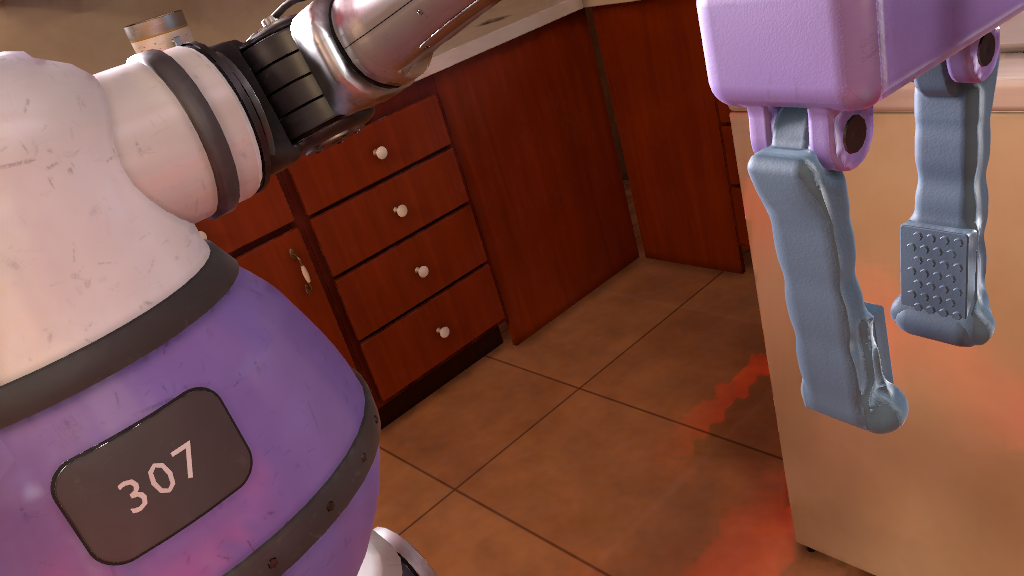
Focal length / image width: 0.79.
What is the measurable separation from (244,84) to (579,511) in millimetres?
1400

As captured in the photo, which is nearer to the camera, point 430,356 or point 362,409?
point 362,409

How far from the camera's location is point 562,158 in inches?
99.43

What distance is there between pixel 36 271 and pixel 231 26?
2082 mm

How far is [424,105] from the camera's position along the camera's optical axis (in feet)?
7.017

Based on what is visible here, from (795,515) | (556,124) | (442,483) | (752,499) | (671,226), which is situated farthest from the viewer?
(671,226)

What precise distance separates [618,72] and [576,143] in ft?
0.820

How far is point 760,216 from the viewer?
1.226 metres

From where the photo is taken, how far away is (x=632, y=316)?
249.9 centimetres

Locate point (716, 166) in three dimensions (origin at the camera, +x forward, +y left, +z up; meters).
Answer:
(2.417, -0.606, 0.360)

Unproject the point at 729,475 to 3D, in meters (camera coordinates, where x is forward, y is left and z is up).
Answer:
(1.776, -0.474, -0.408)

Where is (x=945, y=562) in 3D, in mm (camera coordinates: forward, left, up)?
(1292, -687, -435)

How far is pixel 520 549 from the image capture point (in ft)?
5.731

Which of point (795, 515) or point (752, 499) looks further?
point (752, 499)

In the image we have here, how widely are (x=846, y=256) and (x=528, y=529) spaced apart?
1.674 m

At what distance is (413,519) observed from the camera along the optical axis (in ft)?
6.325

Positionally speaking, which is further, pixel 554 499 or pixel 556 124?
pixel 556 124

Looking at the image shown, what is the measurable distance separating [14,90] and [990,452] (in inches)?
47.76

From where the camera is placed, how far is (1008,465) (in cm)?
112.5

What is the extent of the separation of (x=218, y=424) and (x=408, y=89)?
5.479 feet

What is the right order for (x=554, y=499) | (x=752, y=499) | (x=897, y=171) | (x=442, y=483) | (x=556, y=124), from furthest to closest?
(x=556, y=124) > (x=442, y=483) > (x=554, y=499) > (x=752, y=499) > (x=897, y=171)

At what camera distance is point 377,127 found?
80.95 inches

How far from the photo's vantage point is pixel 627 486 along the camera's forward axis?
183.2cm
